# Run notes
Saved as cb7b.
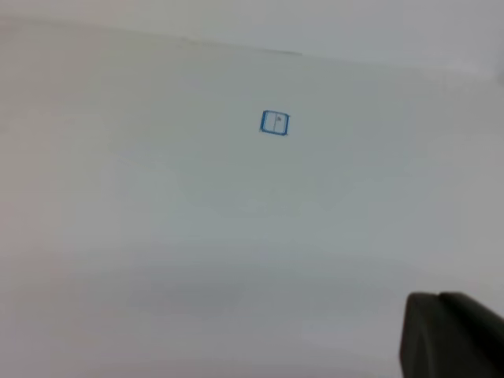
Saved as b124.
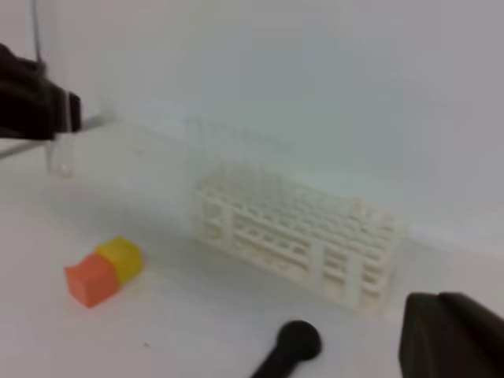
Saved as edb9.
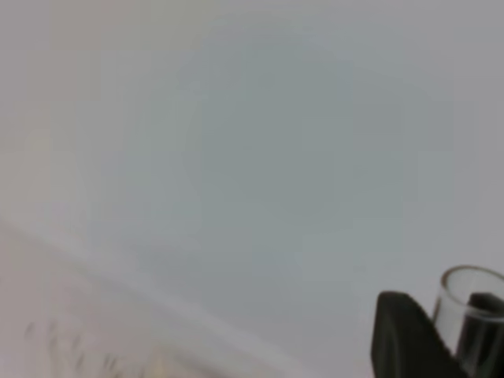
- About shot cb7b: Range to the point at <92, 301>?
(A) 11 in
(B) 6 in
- (A) 11 in
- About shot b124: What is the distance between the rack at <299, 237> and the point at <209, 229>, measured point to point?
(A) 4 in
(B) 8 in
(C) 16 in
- (A) 4 in
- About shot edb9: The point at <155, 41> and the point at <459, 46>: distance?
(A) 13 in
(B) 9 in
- (B) 9 in
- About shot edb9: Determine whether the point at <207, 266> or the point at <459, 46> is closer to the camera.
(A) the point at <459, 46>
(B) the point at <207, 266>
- (A) the point at <459, 46>
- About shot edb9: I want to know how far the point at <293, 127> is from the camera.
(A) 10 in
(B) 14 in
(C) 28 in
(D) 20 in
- (B) 14 in
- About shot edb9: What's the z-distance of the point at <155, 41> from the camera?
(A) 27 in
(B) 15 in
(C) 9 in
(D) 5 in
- (B) 15 in
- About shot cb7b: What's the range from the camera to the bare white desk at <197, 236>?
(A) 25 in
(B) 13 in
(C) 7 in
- (B) 13 in
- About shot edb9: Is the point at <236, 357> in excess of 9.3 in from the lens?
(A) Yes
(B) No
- (A) Yes
